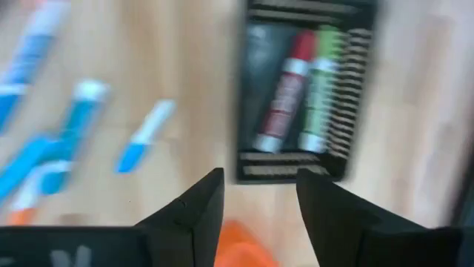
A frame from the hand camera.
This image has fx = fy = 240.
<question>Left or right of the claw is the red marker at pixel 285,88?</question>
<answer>right</answer>
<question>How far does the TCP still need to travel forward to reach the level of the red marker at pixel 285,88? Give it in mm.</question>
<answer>about 130 mm</answer>
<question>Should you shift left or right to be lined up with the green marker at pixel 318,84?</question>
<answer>right</answer>
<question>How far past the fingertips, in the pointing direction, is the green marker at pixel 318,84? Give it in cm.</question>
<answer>about 13.7 cm</answer>
